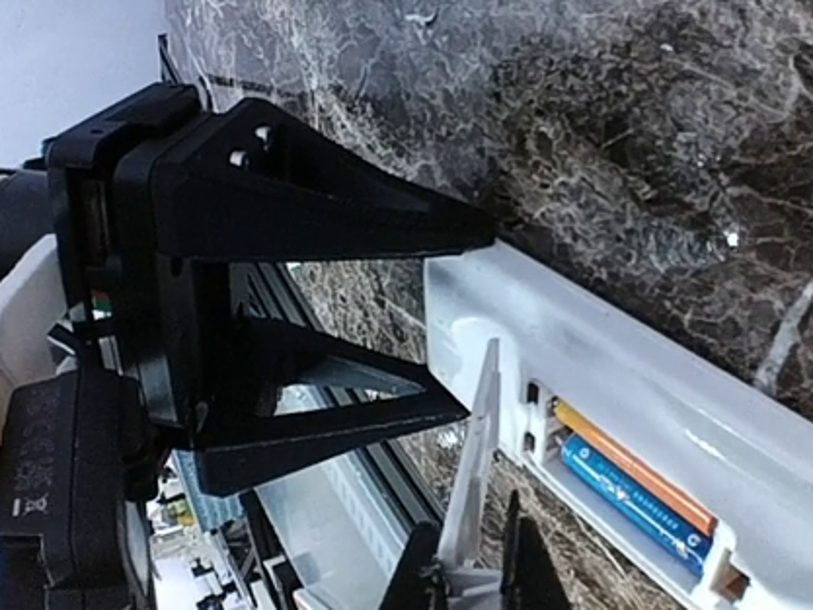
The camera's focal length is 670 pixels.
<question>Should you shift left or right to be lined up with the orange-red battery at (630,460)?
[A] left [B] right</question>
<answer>B</answer>
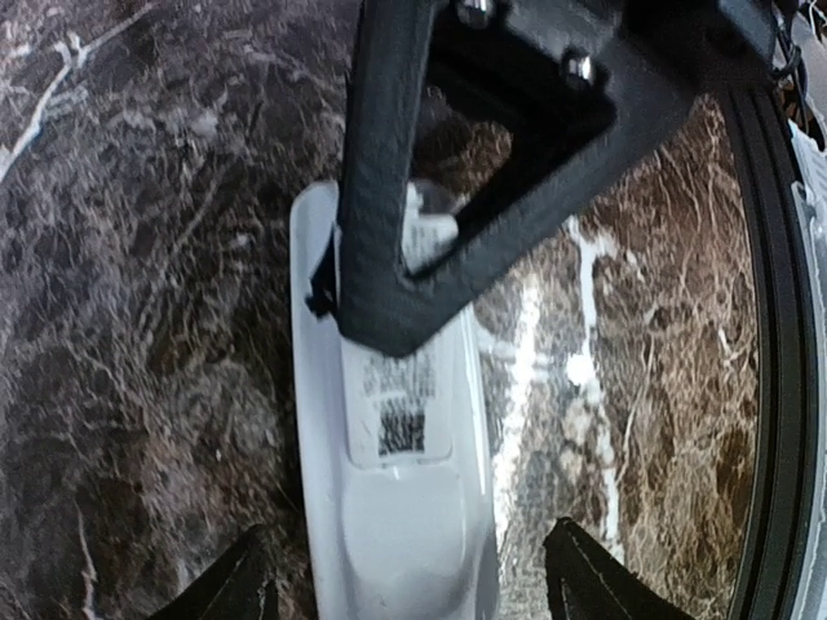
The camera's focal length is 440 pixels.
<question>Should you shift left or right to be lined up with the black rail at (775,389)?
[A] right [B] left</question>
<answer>A</answer>
